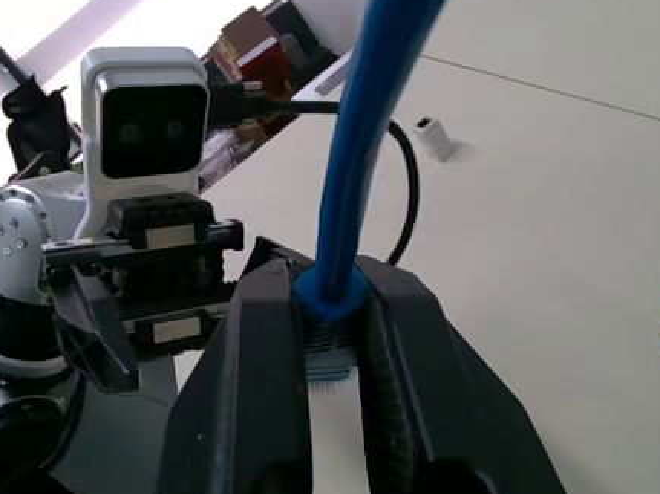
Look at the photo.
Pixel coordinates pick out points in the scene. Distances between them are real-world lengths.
As the crow flies, the point at [5, 332] to the point at [322, 311] is twenty-nine centimetres.
The point at [5, 332] is farther from the camera than the point at [642, 488] by six centimetres.
Relative to the camera, the point at [463, 103] sits at a depth of fifty-three centimetres.
From where the picture was taken, the point at [484, 120] is about forty-nine centimetres away.
Of the point at [261, 274] and the point at [0, 393], the one sitting further away is the point at [0, 393].
The vector from the point at [261, 274] to the point at [0, 393] has a length of thirty-one centimetres.
